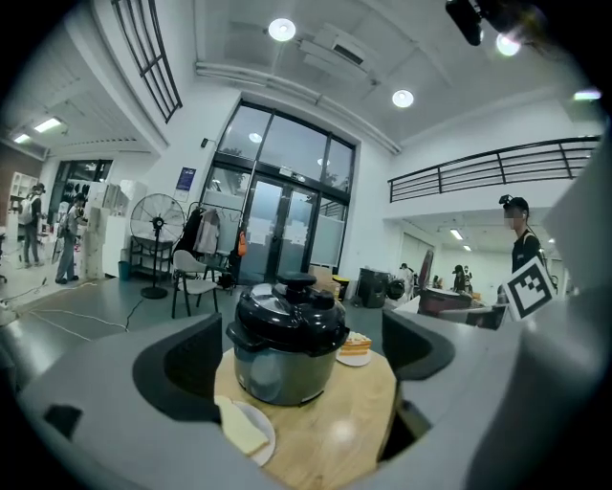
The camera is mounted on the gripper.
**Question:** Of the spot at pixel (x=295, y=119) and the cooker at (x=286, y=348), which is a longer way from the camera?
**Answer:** The spot at pixel (x=295, y=119).

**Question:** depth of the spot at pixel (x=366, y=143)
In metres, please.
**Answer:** Approx. 3.744 m.

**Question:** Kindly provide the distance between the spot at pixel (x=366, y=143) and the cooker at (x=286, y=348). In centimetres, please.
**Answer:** Approx. 522.6 cm.

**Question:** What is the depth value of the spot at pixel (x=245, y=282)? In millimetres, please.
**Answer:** Approx. 2988 mm.

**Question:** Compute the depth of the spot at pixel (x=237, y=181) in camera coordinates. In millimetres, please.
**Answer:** Approx. 2811 mm.

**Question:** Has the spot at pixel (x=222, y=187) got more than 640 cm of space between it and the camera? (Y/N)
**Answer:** N.

